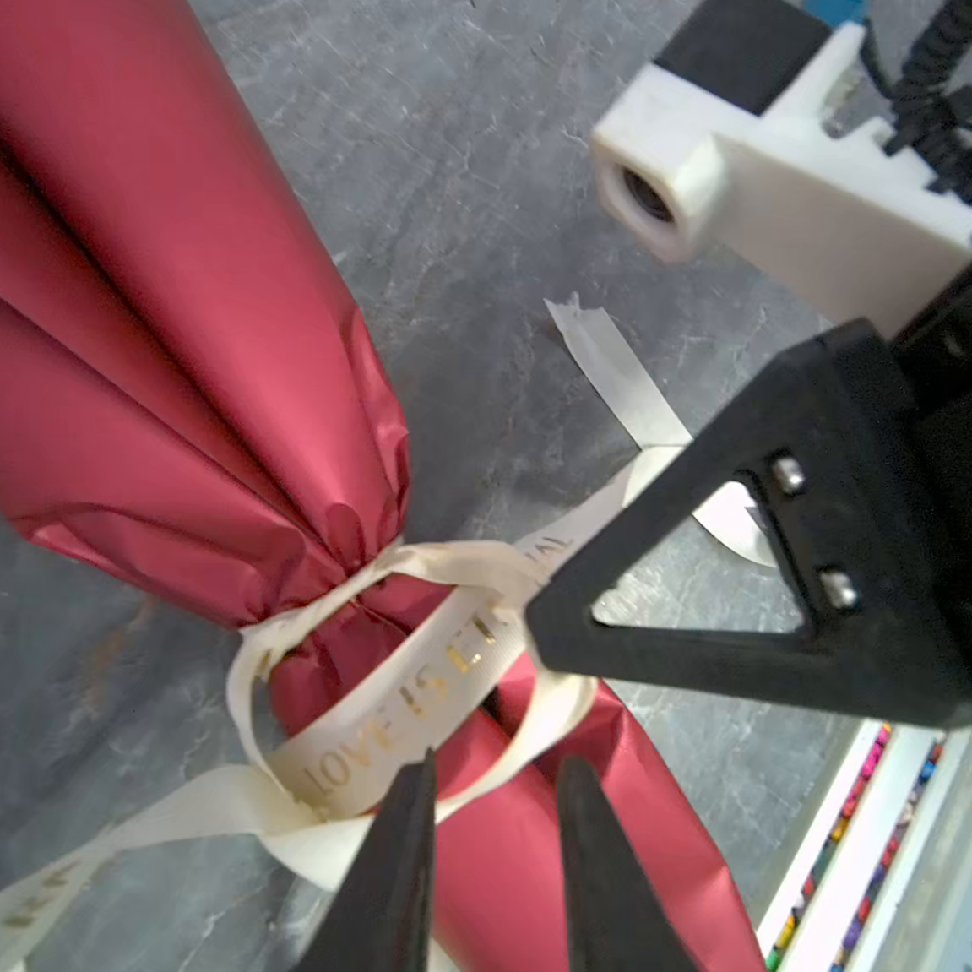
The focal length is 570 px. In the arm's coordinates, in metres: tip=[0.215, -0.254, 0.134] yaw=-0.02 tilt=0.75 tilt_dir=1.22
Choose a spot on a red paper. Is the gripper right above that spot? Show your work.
Red paper: at (31, 225)
Going straight down, the gripper lands at: (413, 734)
Error right in the image ≈ -0.095 m
Error up in the image ≈ 0.110 m
Image right, in the arm's axes = (cos(yaw), sin(yaw)) = (cos(-0.02), sin(-0.02)) = (1.000, -0.020)
Image up, in the arm's axes = (-sin(yaw), cos(yaw)) = (0.020, 1.000)
Move = error right × image right + error up × image up = -0.095 × (1.000, -0.020) + 0.110 × (0.020, 1.000) = (-0.093, 0.112) m
New position = tip + move = (0.215, -0.254) + (-0.093, 0.112) = (0.122, -0.142) m
Length of the move = √((-0.093)² + 0.112²) = 0.146 m
Lined up (within 0.02 m)? 0.146 ≥ 0.02, so no
